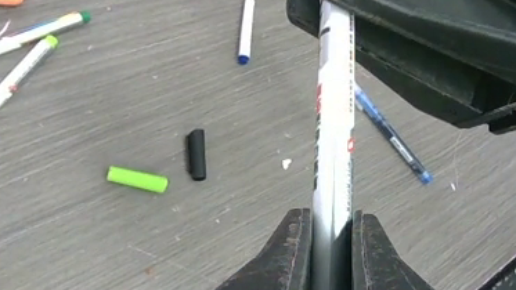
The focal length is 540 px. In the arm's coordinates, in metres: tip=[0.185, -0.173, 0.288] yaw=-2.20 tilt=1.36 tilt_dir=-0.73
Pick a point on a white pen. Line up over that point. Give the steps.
White pen: pixel (3, 93)
Where the gripper would land: (325, 222)
Gap right in the picture ≈ -0.125 m
Gap up in the picture ≈ 0.158 m
Picture right, in the arm's axes = (cos(yaw), sin(yaw)) = (cos(-2.20), sin(-2.20)) = (-0.589, -0.808)
Picture up, in the arm's axes = (-sin(yaw), cos(yaw)) = (0.808, -0.589)
Move = gap right × picture right + gap up × picture up = -0.125 × (-0.589, -0.808) + 0.158 × (0.808, -0.589) = (0.201, 0.008) m
Goal = tip + move = (0.185, -0.173) + (0.201, 0.008) = (0.386, -0.165) m
Length of the move = √(0.201² + 0.008²) = 0.201 m
Lined up to begin with (within 0.02 m)? 0.201 ≥ 0.02, so no
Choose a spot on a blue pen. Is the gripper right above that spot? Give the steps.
Blue pen: pixel (411, 162)
Where the gripper would land: (325, 222)
Gap right in the picture ≈ 0.225 m
Gap up in the picture ≈ 0.185 m
Picture right, in the arm's axes = (cos(yaw), sin(yaw)) = (cos(-2.20), sin(-2.20)) = (-0.589, -0.808)
Picture up, in the arm's axes = (-sin(yaw), cos(yaw)) = (0.808, -0.589)
Move = gap right × picture right + gap up × picture up = 0.225 × (-0.589, -0.808) + 0.185 × (0.808, -0.589) = (0.017, -0.291) m
Goal = tip + move = (0.185, -0.173) + (0.017, -0.291) = (0.202, -0.464) m
Length of the move = √(0.017² + (-0.291)²) = 0.291 m
Lined up (within 0.02 m)? 0.291 ≥ 0.02, so no
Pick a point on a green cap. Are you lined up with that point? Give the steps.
Green cap: pixel (119, 176)
Where the gripper would land: (325, 222)
Gap right in the picture ≈ -0.038 m
Gap up in the picture ≈ 0.111 m
Picture right, in the arm's axes = (cos(yaw), sin(yaw)) = (cos(-2.20), sin(-2.20)) = (-0.589, -0.808)
Picture up, in the arm's axes = (-sin(yaw), cos(yaw)) = (0.808, -0.589)
Move = gap right × picture right + gap up × picture up = -0.038 × (-0.589, -0.808) + 0.111 × (0.808, -0.589) = (0.112, -0.035) m
Goal = tip + move = (0.185, -0.173) + (0.112, -0.035) = (0.297, -0.208) m
Length of the move = √(0.112² + (-0.035)²) = 0.117 m
Lined up (within 0.02 m)? 0.117 ≥ 0.02, so no
